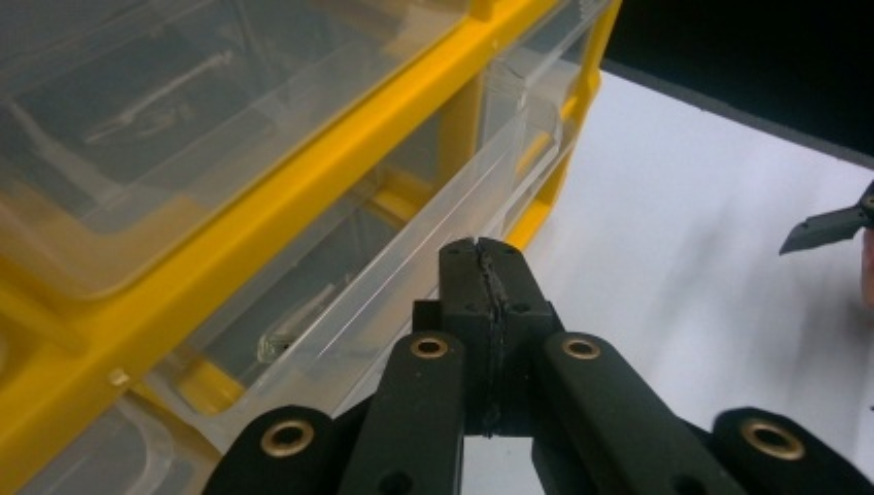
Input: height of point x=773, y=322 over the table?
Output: 0.0 centimetres
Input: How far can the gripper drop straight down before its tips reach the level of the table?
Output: 18.8 centimetres
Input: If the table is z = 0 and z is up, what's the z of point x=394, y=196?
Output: 12.1 centimetres
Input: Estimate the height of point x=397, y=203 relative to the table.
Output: 12.0 centimetres
